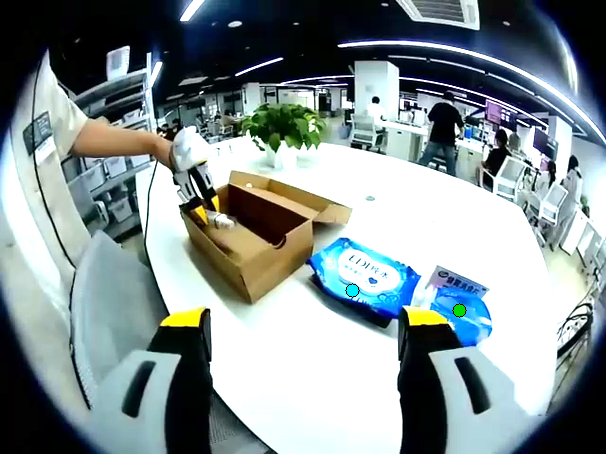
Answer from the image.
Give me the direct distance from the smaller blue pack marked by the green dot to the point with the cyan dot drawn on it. ~17.0 cm
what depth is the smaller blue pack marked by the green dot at ~19.7 cm
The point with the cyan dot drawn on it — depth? ~27.6 cm
